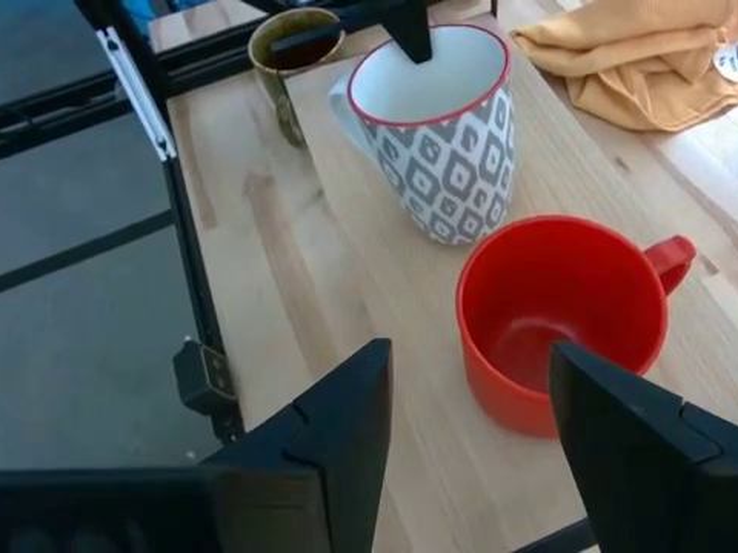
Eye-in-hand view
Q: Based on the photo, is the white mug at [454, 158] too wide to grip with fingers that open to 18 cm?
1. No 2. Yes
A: 1
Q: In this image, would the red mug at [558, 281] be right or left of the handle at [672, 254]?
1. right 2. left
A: 2
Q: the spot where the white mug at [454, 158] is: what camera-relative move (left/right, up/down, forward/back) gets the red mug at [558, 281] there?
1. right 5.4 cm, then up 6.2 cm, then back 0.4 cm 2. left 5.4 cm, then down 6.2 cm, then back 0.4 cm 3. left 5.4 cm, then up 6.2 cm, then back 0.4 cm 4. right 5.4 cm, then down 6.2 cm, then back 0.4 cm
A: 3
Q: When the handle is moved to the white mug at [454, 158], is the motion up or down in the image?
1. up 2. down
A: 1
